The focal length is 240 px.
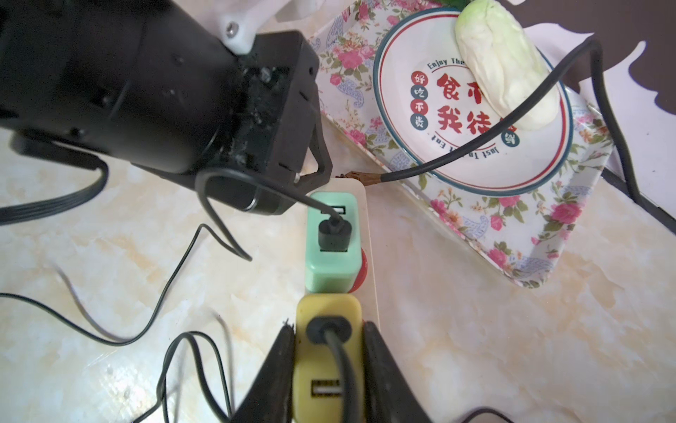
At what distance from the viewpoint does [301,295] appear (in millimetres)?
192

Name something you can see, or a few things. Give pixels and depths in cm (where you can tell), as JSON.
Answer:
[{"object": "yellow charger", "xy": [311, 362], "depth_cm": 7.7}, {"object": "plate", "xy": [476, 161], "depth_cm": 23.3}, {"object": "green charger", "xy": [331, 263]}, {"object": "floral tray", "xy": [548, 227], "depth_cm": 22.4}, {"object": "cream strip", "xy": [364, 212]}]

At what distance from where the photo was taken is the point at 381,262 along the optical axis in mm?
206

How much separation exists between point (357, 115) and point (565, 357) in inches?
10.55

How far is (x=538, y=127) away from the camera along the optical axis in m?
0.223

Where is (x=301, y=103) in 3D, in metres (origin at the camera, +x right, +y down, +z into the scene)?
(-0.011, -0.037, 0.094)

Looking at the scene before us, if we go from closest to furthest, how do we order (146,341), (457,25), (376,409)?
(376,409), (146,341), (457,25)

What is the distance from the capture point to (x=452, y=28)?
0.259 meters

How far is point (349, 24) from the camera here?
0.268 meters

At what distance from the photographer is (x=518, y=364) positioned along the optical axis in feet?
0.633

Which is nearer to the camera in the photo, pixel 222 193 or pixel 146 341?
pixel 222 193

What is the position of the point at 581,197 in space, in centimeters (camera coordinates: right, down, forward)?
(23.9, -0.5, 22.5)

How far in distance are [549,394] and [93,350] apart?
1.140 ft

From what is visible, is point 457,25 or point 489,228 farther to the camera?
point 457,25

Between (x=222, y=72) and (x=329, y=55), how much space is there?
0.202 meters

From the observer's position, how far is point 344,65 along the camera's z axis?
0.842 feet

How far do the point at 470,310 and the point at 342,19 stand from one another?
297mm

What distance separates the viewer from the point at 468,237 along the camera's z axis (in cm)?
21.2
